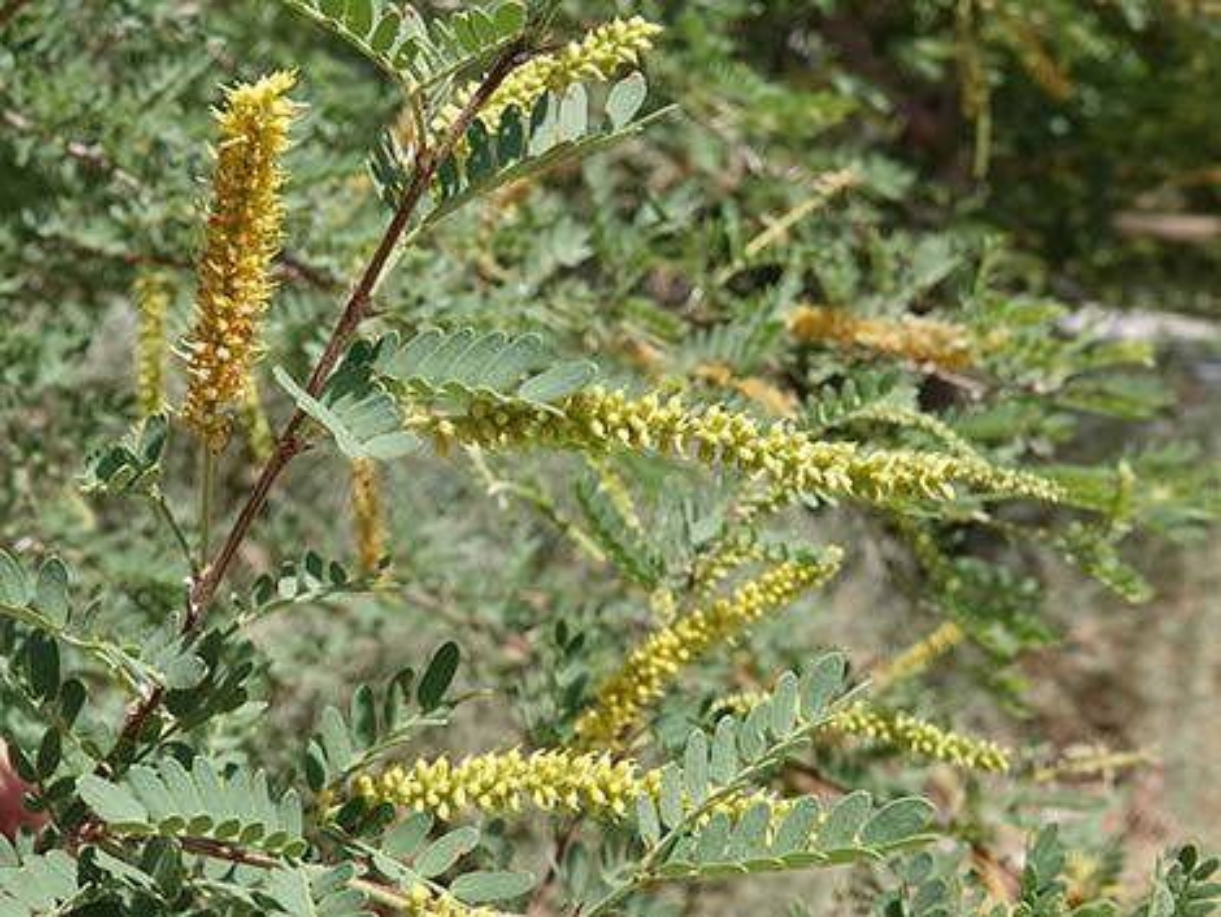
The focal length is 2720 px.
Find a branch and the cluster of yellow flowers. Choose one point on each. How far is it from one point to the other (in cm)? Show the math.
Branch: pixel (323, 367), depth: about 26.1 cm
Cluster of yellow flowers: pixel (726, 445), depth: about 26.4 cm
Offset in the image plane: about 3.9 cm
Depth offset = 26.4 - 26.1 = 0.3 cm
Distance = sqrt(offset in the image plane^2 + depth offset^2) = sqrt(3.9^2 + 0.3^2) = 3.9 cm
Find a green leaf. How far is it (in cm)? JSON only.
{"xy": [492, 887], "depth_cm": 26.8}
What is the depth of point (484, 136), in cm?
26.4
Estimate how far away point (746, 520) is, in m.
0.338
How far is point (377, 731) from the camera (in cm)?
30.2
